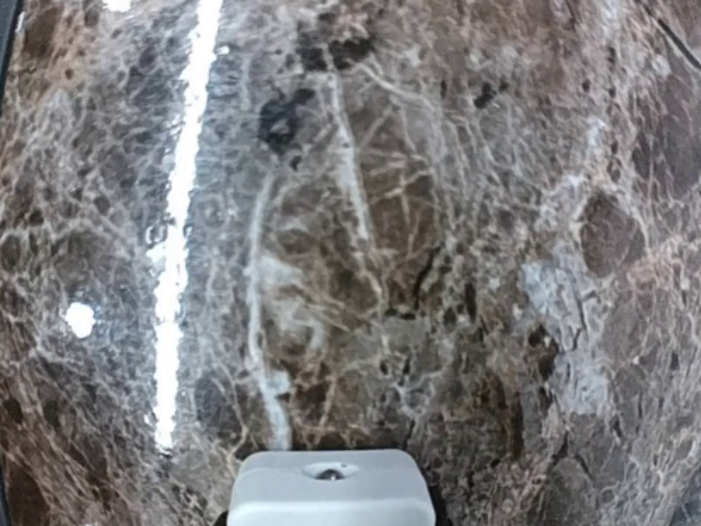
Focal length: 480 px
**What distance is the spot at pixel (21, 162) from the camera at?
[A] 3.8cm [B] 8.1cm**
B

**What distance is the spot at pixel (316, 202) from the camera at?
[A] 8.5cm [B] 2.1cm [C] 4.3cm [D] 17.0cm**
A

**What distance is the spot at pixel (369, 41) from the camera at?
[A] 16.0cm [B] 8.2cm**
B

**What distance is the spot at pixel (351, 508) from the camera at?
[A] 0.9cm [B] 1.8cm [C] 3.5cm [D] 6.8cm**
D

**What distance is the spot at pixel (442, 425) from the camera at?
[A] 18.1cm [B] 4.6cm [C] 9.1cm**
C

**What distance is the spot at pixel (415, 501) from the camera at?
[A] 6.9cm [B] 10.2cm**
A

